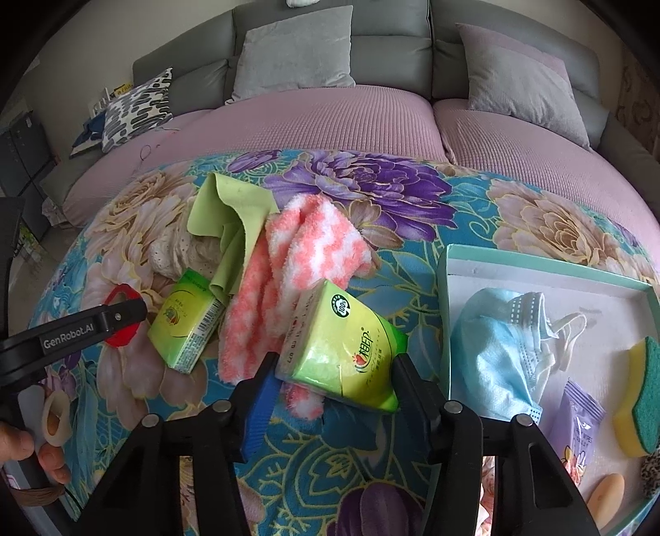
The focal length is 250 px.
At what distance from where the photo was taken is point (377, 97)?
468mm

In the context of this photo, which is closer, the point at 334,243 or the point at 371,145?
the point at 334,243

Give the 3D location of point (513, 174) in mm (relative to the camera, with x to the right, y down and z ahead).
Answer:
(276, -180, 287)

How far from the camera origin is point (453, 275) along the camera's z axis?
16.8 cm

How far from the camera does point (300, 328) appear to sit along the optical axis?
105mm

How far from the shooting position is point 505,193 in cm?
22.6

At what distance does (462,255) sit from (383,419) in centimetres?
11.4

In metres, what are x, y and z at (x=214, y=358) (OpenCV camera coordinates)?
(-0.081, 0.045, 0.154)

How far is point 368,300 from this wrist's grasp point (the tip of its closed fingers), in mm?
55

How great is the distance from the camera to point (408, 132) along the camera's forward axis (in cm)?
35.3

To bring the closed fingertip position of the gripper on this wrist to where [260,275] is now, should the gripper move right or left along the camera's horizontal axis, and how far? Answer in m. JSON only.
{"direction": "left", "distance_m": 0.044}

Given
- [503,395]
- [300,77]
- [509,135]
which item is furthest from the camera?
[300,77]

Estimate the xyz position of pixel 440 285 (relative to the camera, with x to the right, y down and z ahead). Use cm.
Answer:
(6.9, -0.3, 15.5)

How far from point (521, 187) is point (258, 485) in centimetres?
39.1

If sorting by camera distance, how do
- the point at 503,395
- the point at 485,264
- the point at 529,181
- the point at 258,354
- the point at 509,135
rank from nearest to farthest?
the point at 503,395
the point at 258,354
the point at 485,264
the point at 529,181
the point at 509,135

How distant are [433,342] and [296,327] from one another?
0.090 metres

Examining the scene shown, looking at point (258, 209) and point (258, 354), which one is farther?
point (258, 209)

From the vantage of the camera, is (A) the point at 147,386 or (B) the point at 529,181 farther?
(B) the point at 529,181

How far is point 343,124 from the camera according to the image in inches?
14.15

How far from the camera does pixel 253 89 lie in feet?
1.798

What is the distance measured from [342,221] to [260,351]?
0.294ft

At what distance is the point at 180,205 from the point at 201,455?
30.0cm

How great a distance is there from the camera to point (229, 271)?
14.6 centimetres

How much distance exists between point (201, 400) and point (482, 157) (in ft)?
1.539

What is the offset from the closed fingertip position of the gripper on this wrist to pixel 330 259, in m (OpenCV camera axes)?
(-0.003, -0.055, 0.017)

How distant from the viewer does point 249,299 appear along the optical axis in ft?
0.453

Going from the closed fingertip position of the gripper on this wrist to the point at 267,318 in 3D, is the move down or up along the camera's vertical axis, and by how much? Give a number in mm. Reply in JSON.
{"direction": "up", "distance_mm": 21}
